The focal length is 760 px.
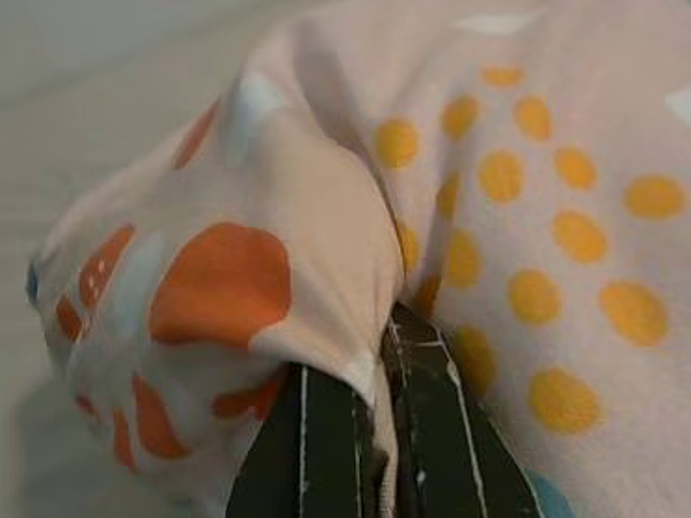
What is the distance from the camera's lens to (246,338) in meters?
0.09

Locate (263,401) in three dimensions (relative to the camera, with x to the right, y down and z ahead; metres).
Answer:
(-0.011, 0.019, 0.099)

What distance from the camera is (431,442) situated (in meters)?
0.08

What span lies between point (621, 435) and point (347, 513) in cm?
3.5

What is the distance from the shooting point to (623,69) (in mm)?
131

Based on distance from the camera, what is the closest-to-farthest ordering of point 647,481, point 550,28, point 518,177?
point 647,481
point 518,177
point 550,28

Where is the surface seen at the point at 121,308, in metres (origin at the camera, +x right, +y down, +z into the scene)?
(-0.038, 0.008, 0.128)

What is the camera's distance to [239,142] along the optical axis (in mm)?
133

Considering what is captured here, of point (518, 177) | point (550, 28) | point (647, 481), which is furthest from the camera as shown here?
point (550, 28)

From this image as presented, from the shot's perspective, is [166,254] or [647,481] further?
[166,254]

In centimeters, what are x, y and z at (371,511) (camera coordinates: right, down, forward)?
(0.2, 2.3, 7.1)

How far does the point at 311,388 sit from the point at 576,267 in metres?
0.04

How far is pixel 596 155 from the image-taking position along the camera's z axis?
0.381 feet

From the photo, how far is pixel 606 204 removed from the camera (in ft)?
0.36

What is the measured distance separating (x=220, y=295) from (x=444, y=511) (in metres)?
0.04

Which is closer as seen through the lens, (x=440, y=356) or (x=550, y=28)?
(x=440, y=356)

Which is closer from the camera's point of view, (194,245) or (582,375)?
(582,375)

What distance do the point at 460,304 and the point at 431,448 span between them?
0.098ft

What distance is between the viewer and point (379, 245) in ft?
0.34

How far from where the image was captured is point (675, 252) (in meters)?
0.10

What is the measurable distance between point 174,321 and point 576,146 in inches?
2.60

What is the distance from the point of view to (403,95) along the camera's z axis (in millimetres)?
129

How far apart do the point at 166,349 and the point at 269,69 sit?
0.06 meters
